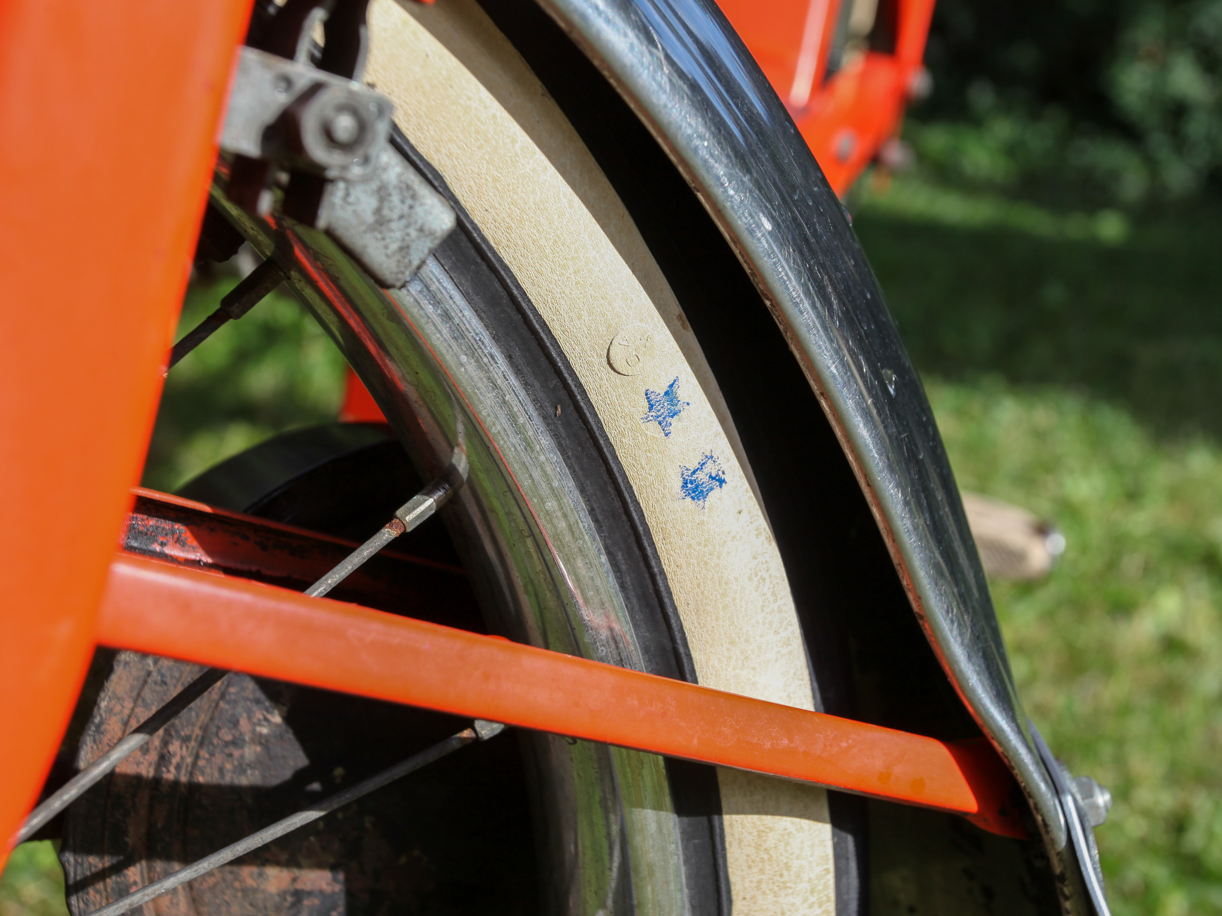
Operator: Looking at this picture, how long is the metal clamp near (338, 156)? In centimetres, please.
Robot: Around 5.0cm, longest side.
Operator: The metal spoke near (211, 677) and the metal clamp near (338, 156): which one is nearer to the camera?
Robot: The nearer one is the metal clamp.
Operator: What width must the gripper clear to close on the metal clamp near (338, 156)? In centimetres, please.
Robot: 2.7cm wide.
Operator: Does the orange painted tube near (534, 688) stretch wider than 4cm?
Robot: no
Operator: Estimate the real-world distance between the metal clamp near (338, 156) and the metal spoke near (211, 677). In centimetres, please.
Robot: Somewhere around 16.9cm.
